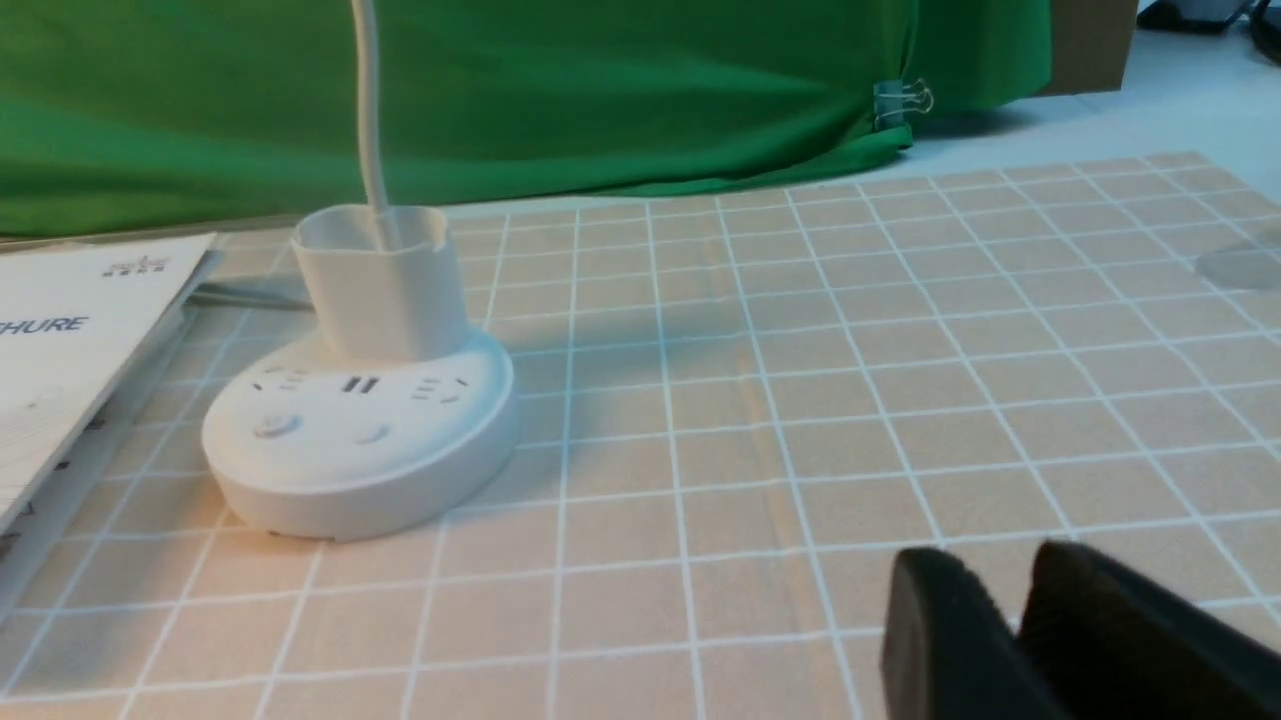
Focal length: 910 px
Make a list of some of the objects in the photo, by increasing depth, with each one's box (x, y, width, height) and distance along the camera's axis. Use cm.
white round plastic device: [202, 328, 317, 213]; 37.2 cm
green cloth: [0, 0, 917, 236]; 60.4 cm
metal binder clip: [874, 79, 61, 52]; 62.2 cm
green cloth: [905, 0, 147, 116]; 63.9 cm
brown cardboard box: [1040, 0, 98, 95]; 71.3 cm

